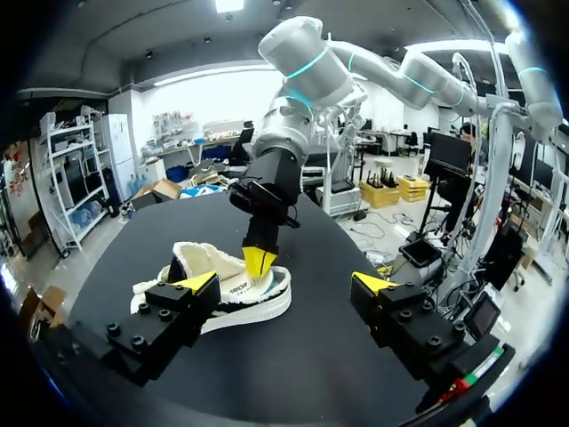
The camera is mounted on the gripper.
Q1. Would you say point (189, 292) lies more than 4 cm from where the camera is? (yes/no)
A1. Yes.

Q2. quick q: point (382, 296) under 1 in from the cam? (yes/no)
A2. No.

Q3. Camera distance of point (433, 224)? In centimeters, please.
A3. Approximately 160.9 cm.

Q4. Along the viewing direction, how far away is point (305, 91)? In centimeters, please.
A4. Approximately 27.2 cm.

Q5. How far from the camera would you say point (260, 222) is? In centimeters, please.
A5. Approximately 24.6 cm.

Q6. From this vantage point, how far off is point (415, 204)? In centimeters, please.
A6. Approximately 217.6 cm.

